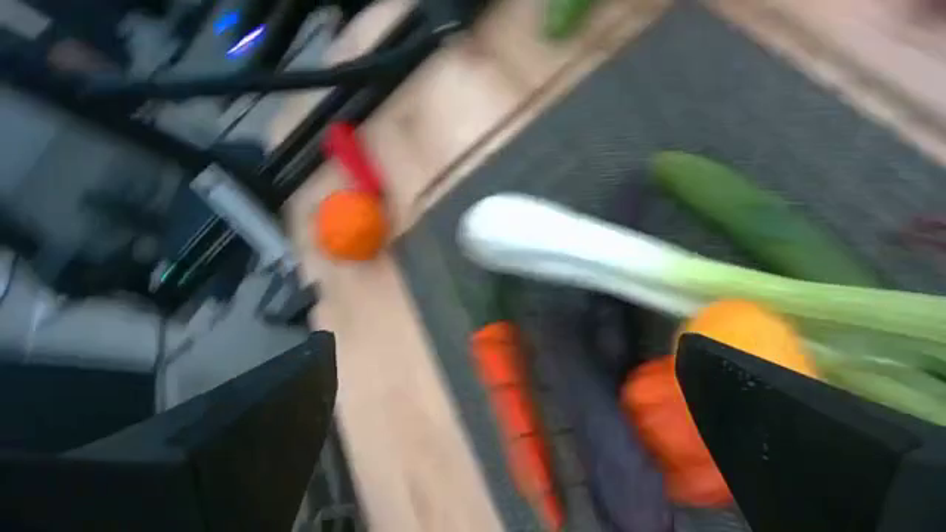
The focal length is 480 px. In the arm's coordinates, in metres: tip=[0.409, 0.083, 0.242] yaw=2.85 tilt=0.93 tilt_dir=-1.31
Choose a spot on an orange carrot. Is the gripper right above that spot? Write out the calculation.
Orange carrot: at (494, 342)
Spot straight below the gripper: (712, 424)
Error right in the image ≈ -0.135 m
Error up in the image ≈ 0.064 m
Image right, in the arm's axes = (cos(yaw), sin(yaw)) = (cos(2.85), sin(2.85)) = (-0.958, 0.287)
Image up, in the arm's axes = (-sin(yaw), cos(yaw)) = (-0.287, -0.958)
Move = error right * image right + error up * image up = -0.135 * (-0.958, 0.287) + 0.064 * (-0.287, -0.958) = (0.111, -0.100) m
Target = tip + move = (0.409, 0.083) + (0.111, -0.100) = (0.520, -0.017) m
Distance to move = sqrt(0.111^2 + (-0.100)^2) = 0.149 m
Lined up (within 0.02 m)? 0.149 >= 0.02, so no
